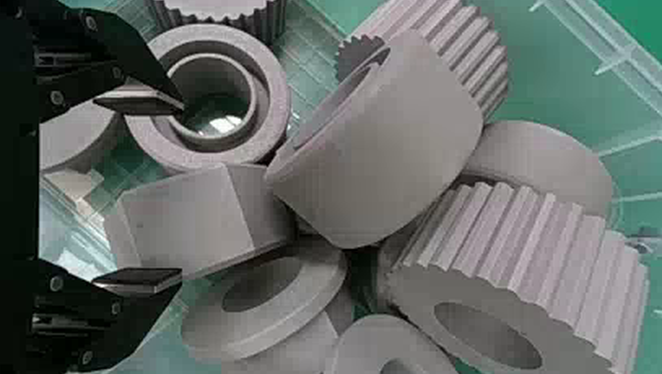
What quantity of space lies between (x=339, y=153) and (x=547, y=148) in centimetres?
13.8

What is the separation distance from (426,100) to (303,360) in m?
0.131

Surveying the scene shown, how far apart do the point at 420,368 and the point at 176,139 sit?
0.193m

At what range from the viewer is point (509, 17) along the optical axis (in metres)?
0.189

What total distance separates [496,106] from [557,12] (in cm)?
5.8

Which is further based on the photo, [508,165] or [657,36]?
[657,36]

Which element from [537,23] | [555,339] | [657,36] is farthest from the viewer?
[657,36]

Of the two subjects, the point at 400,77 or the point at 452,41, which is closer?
the point at 400,77

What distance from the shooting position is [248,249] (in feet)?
0.562

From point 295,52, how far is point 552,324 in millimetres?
248

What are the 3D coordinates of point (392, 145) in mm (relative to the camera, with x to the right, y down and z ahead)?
(23, -16, 132)

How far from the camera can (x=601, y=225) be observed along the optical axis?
138 mm

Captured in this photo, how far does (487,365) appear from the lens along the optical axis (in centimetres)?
18.3

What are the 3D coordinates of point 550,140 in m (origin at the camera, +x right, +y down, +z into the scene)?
(0.127, -0.027, 0.201)

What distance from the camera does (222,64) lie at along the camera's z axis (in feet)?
0.733

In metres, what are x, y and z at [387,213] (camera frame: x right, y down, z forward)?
(0.023, 0.011, 0.140)

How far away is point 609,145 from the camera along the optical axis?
0.206m

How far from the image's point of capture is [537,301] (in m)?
0.121

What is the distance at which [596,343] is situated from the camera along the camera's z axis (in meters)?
0.119

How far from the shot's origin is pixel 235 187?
173mm

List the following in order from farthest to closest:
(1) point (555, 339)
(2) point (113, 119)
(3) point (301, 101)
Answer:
(3) point (301, 101)
(2) point (113, 119)
(1) point (555, 339)

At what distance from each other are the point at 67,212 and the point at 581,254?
294mm

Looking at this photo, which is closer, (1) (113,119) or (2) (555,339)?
(2) (555,339)
